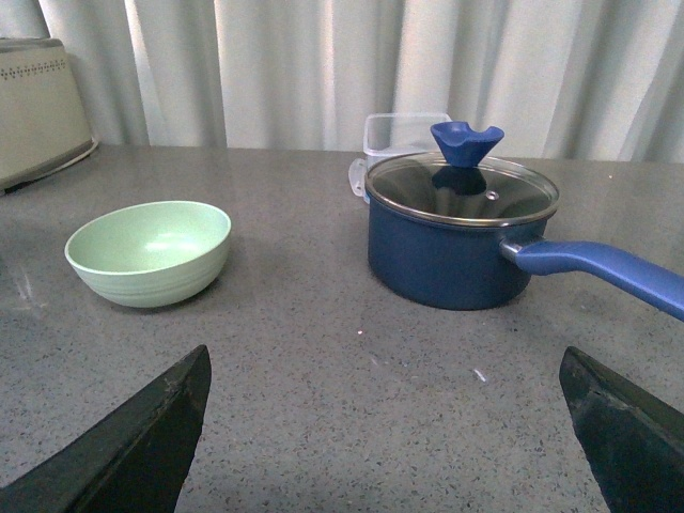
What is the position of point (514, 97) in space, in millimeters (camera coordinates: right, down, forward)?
(286, -273, 703)

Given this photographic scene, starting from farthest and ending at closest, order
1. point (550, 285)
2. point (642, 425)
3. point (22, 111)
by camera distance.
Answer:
point (22, 111) > point (550, 285) > point (642, 425)

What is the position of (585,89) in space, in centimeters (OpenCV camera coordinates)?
(41.1, -29.3, 71.5)

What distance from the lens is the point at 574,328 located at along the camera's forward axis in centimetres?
34.8

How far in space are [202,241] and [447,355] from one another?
0.261 meters

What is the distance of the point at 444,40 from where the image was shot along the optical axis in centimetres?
65.6

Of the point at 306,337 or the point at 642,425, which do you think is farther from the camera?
the point at 306,337

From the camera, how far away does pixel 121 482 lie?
6.6cm

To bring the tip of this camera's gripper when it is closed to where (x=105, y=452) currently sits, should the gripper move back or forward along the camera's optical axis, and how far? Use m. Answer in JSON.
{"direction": "back", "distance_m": 0.035}

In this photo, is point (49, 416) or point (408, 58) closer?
point (49, 416)

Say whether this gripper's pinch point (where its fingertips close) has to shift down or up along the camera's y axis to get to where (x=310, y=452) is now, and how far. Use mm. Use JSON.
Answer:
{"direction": "down", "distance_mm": 91}

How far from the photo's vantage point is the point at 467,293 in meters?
0.355

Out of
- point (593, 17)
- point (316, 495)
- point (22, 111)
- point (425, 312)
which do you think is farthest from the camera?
point (593, 17)

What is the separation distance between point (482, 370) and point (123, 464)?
0.281 m

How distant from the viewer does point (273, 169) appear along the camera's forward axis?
2.253ft

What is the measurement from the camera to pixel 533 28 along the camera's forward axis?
25.43 inches

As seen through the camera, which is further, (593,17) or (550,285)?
(593,17)

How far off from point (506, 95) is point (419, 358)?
561 mm

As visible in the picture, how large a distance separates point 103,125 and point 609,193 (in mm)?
865

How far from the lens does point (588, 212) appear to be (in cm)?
55.6

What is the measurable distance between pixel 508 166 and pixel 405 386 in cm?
24.0

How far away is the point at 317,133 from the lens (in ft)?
2.533

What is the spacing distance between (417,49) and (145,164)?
482 mm

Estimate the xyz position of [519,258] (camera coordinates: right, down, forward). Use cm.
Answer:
(13.1, -0.3, 31.3)

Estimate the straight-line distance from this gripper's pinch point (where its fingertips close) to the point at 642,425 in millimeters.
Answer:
53

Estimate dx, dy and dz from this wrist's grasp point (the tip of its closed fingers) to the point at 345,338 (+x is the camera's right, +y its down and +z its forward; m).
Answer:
(-0.005, 0.038, 0.237)

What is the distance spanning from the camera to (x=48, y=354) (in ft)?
1.057
